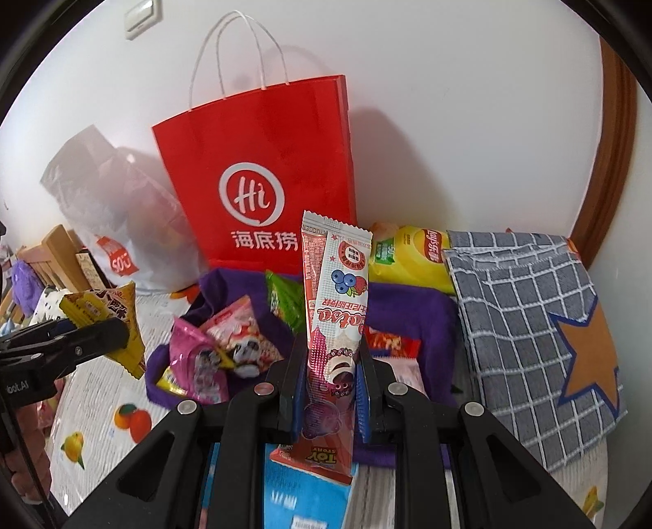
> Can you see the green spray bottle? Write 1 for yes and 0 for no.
0
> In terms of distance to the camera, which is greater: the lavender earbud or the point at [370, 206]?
I can't answer that: there isn't a lavender earbud in the photo.
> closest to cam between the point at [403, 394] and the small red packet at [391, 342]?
the point at [403, 394]
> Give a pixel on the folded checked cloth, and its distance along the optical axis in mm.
[530, 321], 241 millimetres
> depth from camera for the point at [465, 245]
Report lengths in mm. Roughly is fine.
316 millimetres
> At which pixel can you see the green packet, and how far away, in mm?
[284, 301], 290 millimetres
